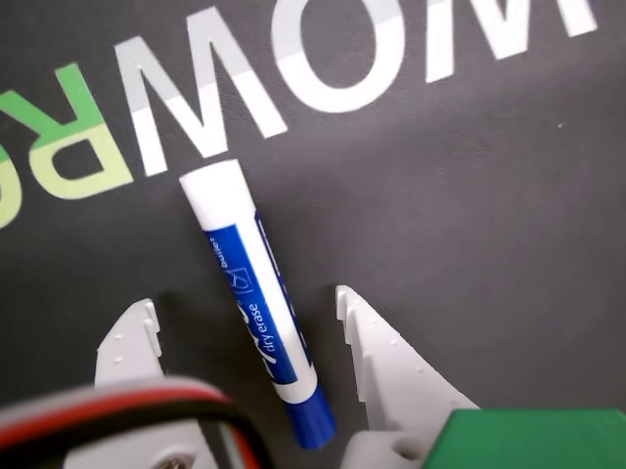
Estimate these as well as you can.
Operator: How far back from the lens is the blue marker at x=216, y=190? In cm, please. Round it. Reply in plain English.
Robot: The camera is separated from the blue marker at x=216, y=190 by 10 cm.
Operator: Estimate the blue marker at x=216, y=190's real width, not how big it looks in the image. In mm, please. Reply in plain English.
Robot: The span of the blue marker at x=216, y=190 from edge to edge is 16 mm.
